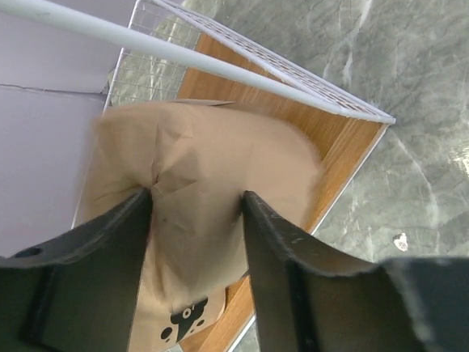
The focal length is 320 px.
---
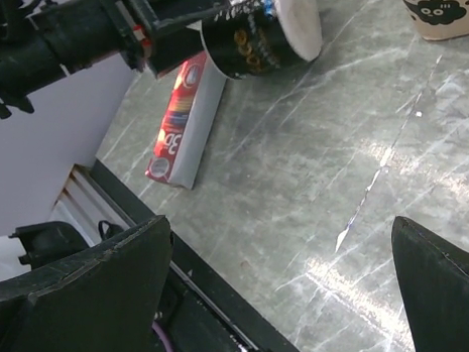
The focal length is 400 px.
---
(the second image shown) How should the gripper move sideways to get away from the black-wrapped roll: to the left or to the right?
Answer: right
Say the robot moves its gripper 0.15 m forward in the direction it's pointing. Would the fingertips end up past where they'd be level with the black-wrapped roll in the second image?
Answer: no
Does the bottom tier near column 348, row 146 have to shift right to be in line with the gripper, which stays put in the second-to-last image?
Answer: no
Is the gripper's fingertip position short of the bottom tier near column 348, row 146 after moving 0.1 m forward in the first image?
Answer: no
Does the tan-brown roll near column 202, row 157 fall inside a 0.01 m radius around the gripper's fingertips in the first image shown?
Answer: no
